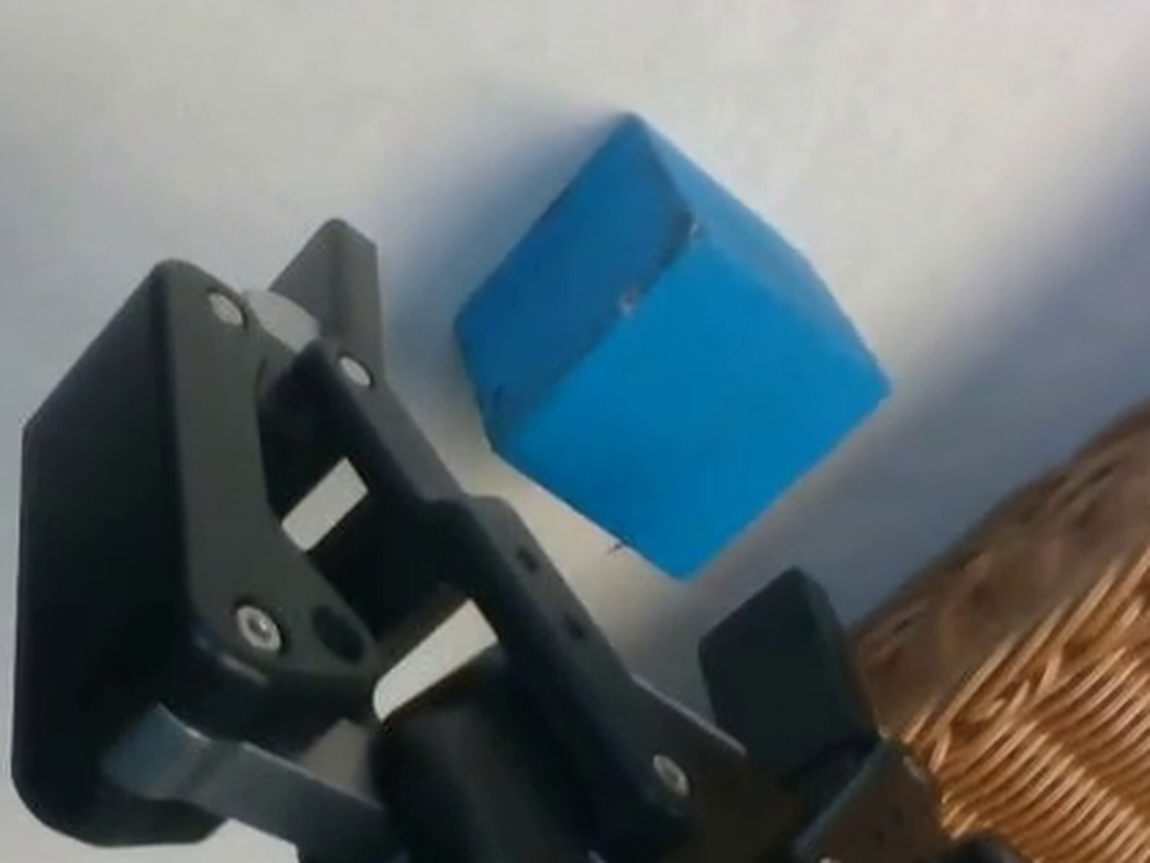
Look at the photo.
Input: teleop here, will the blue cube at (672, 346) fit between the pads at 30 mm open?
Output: No.
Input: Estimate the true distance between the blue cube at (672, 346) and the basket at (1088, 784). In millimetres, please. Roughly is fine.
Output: 191 mm.
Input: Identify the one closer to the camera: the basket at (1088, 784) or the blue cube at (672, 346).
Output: The blue cube.
